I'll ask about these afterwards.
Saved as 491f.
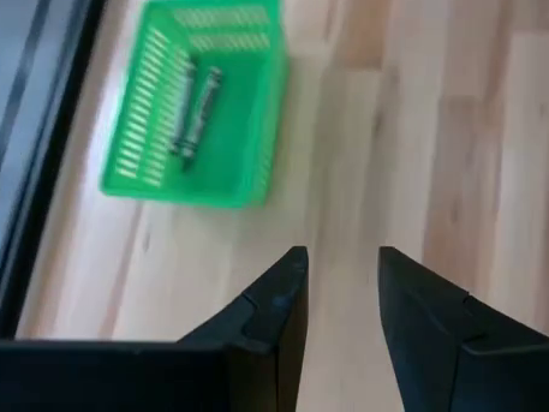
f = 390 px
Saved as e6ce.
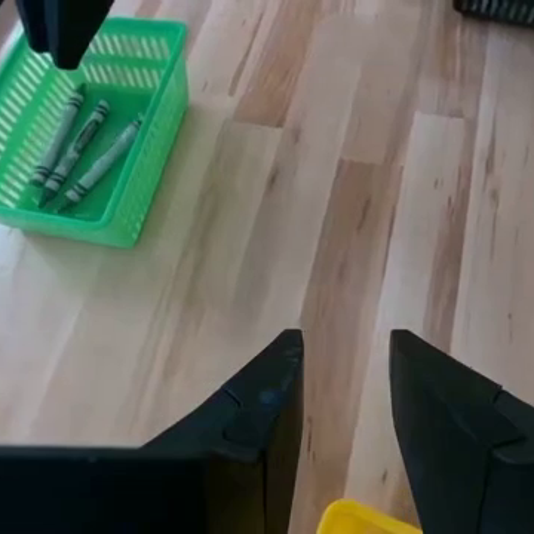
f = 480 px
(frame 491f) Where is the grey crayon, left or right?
Left.
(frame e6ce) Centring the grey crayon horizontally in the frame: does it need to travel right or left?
Right.
